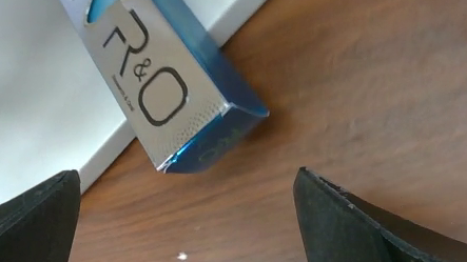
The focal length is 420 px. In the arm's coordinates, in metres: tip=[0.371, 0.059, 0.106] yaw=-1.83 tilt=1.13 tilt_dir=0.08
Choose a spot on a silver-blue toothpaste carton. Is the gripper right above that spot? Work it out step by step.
Silver-blue toothpaste carton: at (187, 104)
Where the gripper would land: (285, 182)
Offset right in the image ≈ -0.017 m
Offset up in the image ≈ 0.034 m
Image right, in the arm's axes = (cos(yaw), sin(yaw)) = (cos(-1.83), sin(-1.83)) = (-0.256, -0.967)
Image up, in the arm's axes = (-sin(yaw), cos(yaw)) = (0.967, -0.256)
Move = offset right × image right + offset up × image up = -0.017 × (-0.256, -0.967) + 0.034 × (0.967, -0.256) = (0.037, 0.008) m
Goal = tip + move = (0.371, 0.059) + (0.037, 0.008) = (0.408, 0.067) m
Distance to move = √(0.037² + 0.008²) = 0.038 m
Lined up (within 0.02 m)? 0.038 ≥ 0.02, so no
